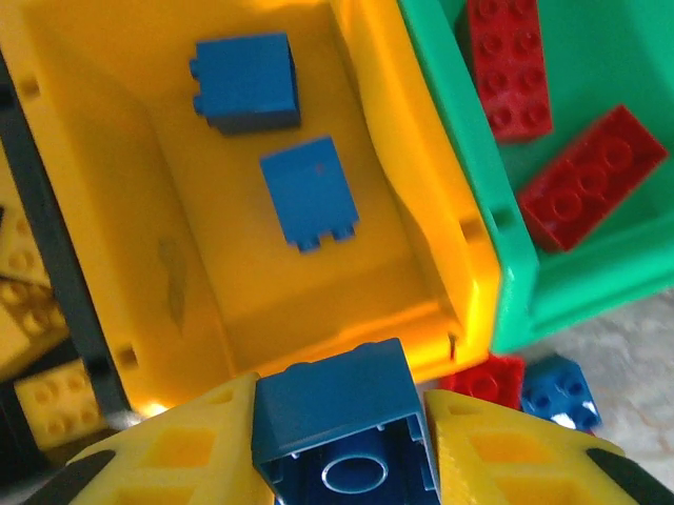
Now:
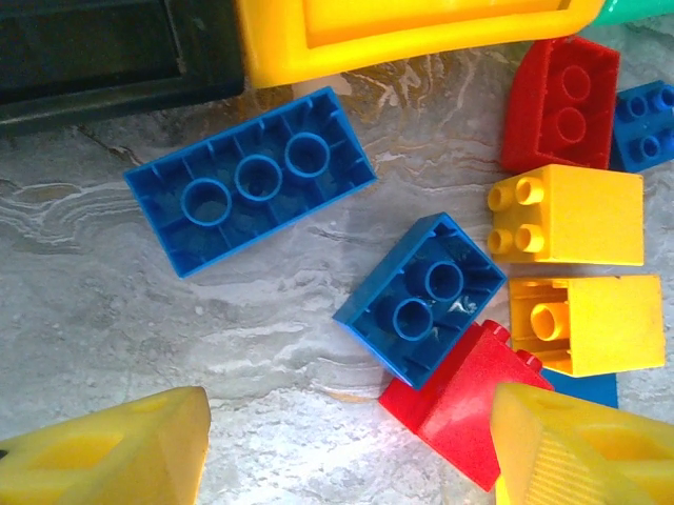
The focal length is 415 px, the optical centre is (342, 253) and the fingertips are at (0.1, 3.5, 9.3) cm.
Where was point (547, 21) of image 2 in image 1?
[442, 368]
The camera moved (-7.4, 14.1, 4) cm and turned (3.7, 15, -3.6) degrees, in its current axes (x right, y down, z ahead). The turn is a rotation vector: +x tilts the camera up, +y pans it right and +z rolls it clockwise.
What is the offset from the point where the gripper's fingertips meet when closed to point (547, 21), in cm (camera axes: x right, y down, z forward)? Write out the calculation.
Same point in image 1: (442, 368)
Lens distortion: small
Without the rotation = (442, 368) rotated by (-3.7, -15, 3.6) degrees = (324, 397)
Disparity in y = 397 - 21 = 376 px
Pixels from centre = 397 - 253 = 144 px
Depth = (focal length · move down - pixels from centre · move ahead) / disparity = (415 · 14.1 - 144 · 4) / 376 = (5851.5 - 576) / 376 = 5275.5 / 376 = 14.0 cm
Right of the camera = (x - centre x) · depth / focal length = (547 - 342) · 14.0 / 415 = 6.9 cm
Down from the camera = (y - centre y) · depth / focal length = (21 - 253) · 14.0 / 415 = -7.8 cm
Offset = (right, down, depth) - fingertips = (6.9, -7.8, 14.0) - (0.1, 3.5, 9.3) = (6.8, -11.3, 4.7) cm
Between the fingers? no
